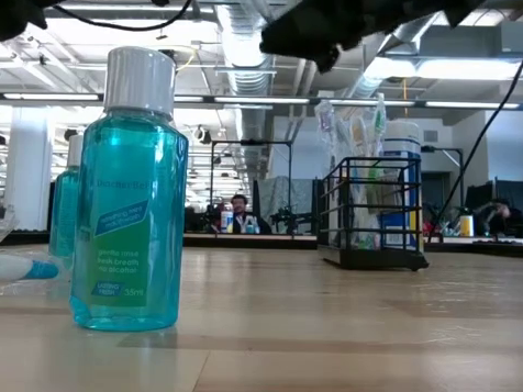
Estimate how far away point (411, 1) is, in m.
0.345
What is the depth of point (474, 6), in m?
0.349
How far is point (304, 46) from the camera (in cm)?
37.7
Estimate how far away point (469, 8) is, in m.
0.351
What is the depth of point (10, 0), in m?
0.347
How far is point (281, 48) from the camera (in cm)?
37.2
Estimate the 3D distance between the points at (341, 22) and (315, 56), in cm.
6.8
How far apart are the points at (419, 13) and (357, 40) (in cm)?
6.4
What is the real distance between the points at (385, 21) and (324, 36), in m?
0.069
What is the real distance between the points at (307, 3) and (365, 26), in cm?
6.0
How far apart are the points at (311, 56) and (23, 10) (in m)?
0.287
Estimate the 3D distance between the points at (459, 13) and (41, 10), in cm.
42.9
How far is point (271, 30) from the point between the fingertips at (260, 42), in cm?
2.0
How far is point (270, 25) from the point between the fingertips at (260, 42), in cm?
2.1
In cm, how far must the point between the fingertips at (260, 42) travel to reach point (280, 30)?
2.6
